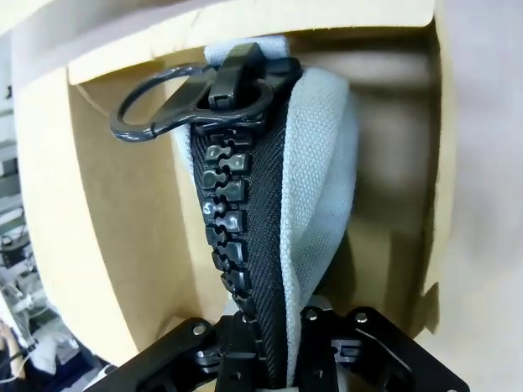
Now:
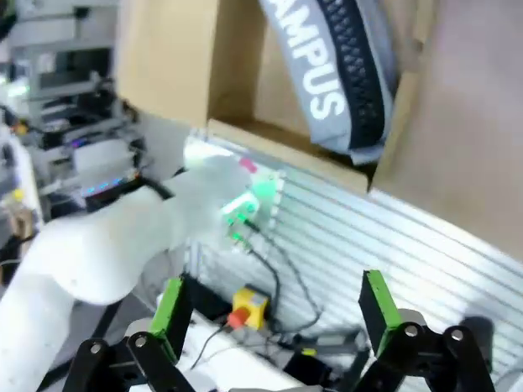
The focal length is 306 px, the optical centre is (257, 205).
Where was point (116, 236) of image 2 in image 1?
out of view
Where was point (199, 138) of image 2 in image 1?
hidden
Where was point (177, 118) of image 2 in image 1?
[106, 355]
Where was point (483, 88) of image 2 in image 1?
[506, 268]
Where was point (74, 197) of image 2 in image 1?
[49, 306]
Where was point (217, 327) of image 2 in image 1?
out of view
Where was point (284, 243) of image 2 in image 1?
hidden
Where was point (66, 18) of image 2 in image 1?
[5, 115]
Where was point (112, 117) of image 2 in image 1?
hidden
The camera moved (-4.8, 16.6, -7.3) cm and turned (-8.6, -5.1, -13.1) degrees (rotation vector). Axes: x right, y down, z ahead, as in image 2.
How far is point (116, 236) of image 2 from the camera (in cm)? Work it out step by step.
In image 1: out of view, so can't triangulate
Depth by eye ≈ 37.8 cm
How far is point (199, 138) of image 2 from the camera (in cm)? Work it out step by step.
In image 1: hidden, so can't triangulate
Depth by eye ≈ 63.3 cm
